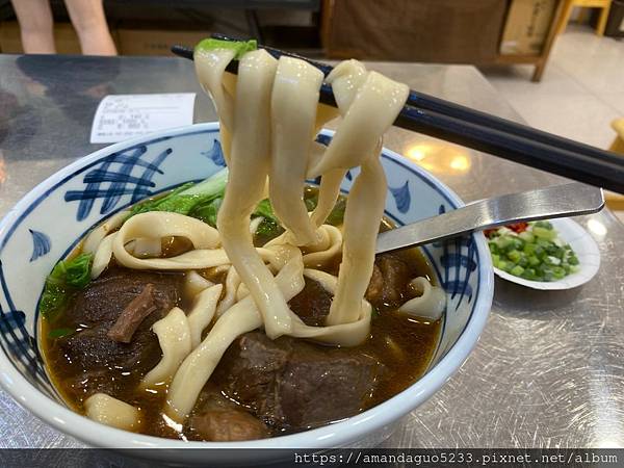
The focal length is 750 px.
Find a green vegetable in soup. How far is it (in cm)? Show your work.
Position in the image: (187, 197)
Edge pixels: (132, 214), (226, 183)
Size in pixels = √((226 - 132)² + (214 - 183)²) = 99 px
Actual size ≈ 5.1 cm
Distance = focal length · actual size / size in pixels = 750 · 5.1 / 99 = 38.6 cm
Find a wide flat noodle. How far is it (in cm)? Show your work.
Position in the image: (252, 187)
Edge pixels: (248, 54), (270, 337)
Size in pixels = √((270 - 248)² + (337 - 54)²) = 284 px
Actual size ≈ 11.0 cm
Distance = focal length · actual size / size in pixels = 750 · 11.0 / 284 = 29.0 cm
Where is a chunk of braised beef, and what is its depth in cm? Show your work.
Position in the image: (296, 380)
Edge pixels: (215, 371), (373, 388)
Size in pixels = √((373 - 215)² + (388 - 371)²) = 159 px
Actual size ≈ 6.5 cm
Distance = focal length · actual size / size in pixels = 750 · 6.5 / 159 = 30.7 cm
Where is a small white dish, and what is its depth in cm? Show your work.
Position in the image: (580, 251)
Edge pixels: (526, 286), (594, 240)
Size in pixels = √((594 - 526)² + (286 - 240)²) = 82 px
Actual size ≈ 4.7 cm
Distance = focal length · actual size / size in pixels = 750 · 4.7 / 82 = 43.0 cm
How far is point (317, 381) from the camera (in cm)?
30.4
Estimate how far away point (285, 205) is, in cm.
29.1
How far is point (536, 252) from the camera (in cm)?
42.7
